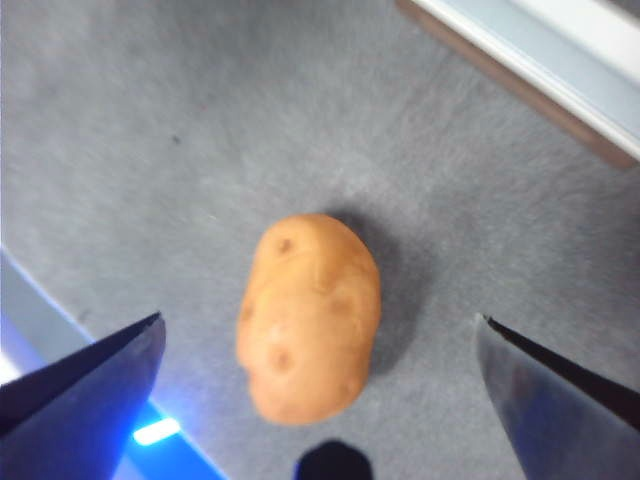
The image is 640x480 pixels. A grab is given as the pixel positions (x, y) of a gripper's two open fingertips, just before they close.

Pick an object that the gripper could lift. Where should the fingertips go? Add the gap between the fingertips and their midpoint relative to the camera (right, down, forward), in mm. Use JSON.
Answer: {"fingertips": [[234, 297], [403, 332]], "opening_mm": 83, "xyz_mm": [-6, 36, 211]}

